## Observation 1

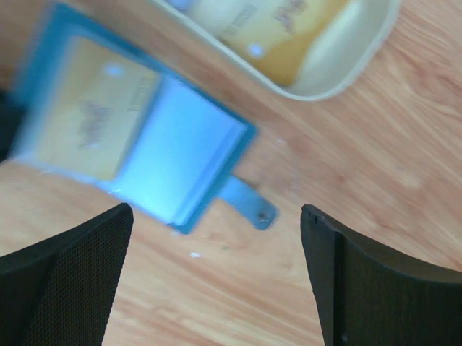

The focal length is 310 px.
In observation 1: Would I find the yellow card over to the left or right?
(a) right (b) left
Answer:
(b)
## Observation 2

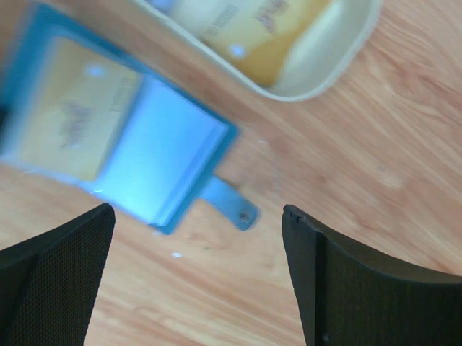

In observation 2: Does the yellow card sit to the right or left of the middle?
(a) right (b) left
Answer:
(b)
